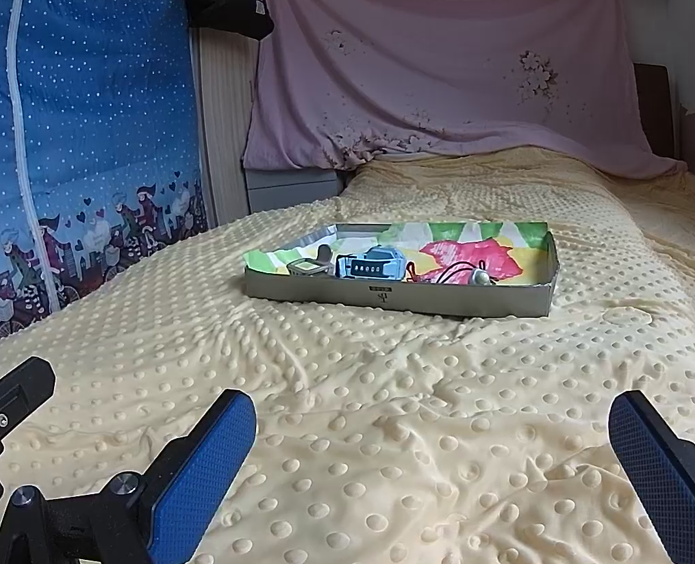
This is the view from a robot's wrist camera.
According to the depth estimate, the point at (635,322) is 0.32 m from the camera.
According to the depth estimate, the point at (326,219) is 0.85 m from the camera.
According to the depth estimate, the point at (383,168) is 1.49 m from the camera.
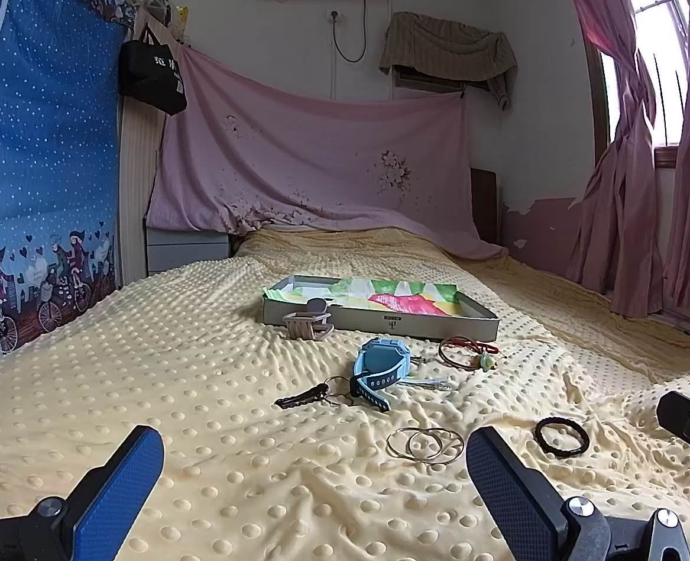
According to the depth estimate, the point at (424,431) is 0.28 m from the camera.
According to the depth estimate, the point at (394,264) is 1.18 m from the camera.
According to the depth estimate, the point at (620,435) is 0.27 m from the camera.
